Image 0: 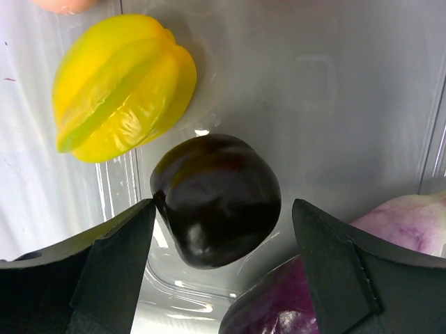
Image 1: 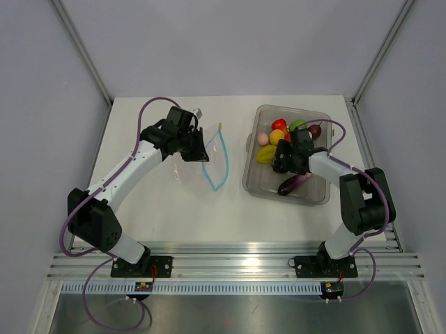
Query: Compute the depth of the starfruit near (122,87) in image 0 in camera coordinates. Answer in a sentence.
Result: The z-distance from the camera to the starfruit near (122,87) in image 0 is 12.4 centimeters.
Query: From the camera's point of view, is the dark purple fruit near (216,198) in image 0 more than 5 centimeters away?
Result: yep
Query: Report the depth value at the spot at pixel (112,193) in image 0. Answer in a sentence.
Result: Relative to the camera, the spot at pixel (112,193) in image 0 sits at a depth of 20.5 centimeters.
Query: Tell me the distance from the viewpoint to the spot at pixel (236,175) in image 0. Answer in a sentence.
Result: The distance from the camera to the spot at pixel (236,175) in image 0 is 11.5 centimeters.
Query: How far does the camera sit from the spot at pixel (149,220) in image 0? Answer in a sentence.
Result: Measured from the camera, the spot at pixel (149,220) in image 0 is 13.7 centimeters away.
